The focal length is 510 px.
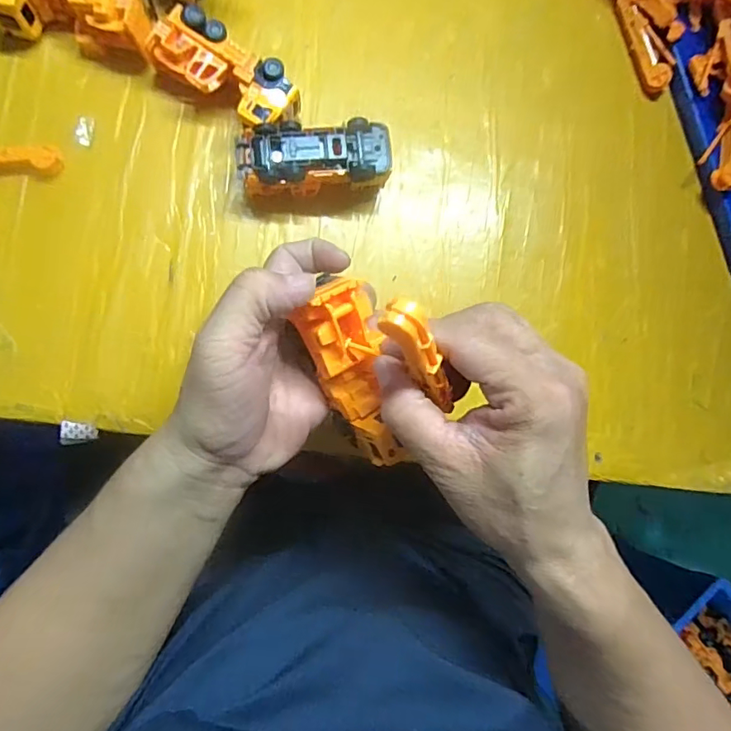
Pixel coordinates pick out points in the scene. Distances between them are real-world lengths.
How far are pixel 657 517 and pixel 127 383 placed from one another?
133.5 cm

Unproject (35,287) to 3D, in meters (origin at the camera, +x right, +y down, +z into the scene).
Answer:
(-0.226, -0.054, 0.343)

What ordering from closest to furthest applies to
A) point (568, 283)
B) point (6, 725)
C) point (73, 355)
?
point (6, 725) → point (73, 355) → point (568, 283)

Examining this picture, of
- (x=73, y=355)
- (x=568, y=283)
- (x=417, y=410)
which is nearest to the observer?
(x=417, y=410)

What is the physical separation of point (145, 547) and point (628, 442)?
34.4 centimetres

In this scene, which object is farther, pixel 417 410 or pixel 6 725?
pixel 6 725

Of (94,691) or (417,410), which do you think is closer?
(417,410)

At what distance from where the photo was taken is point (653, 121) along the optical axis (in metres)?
0.417

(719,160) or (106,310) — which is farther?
(719,160)

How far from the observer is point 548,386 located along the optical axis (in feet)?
0.701

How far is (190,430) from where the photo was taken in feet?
0.769

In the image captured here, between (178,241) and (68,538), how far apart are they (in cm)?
20.2

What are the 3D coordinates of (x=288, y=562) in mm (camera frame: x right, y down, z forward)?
(-54, 138, 360)

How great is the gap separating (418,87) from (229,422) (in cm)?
30.8

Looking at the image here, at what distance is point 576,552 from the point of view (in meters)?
0.238

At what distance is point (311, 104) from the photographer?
1.237 feet

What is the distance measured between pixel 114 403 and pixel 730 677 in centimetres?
111.8

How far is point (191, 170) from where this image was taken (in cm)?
36.1

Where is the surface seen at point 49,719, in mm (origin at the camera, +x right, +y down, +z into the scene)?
(-164, 184, 268)

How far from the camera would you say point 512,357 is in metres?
0.219

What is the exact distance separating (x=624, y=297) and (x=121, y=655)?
41.7cm

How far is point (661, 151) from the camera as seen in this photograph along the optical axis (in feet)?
1.366

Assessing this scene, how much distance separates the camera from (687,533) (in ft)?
4.119
